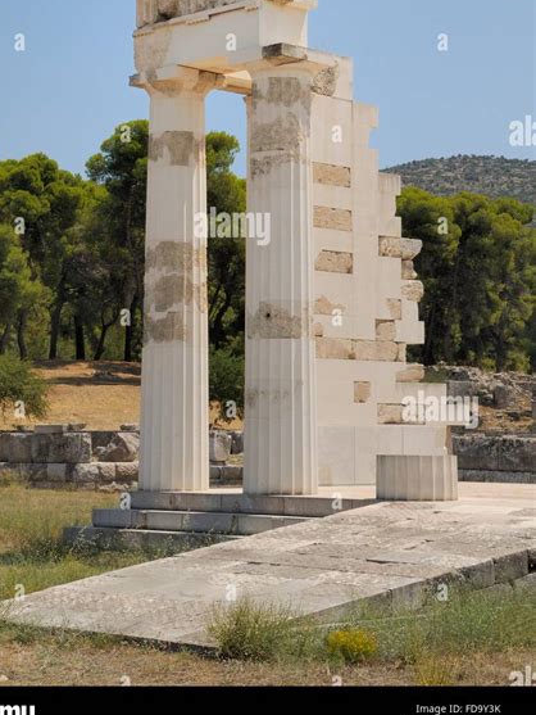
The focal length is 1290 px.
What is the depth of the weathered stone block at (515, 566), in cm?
1016.4
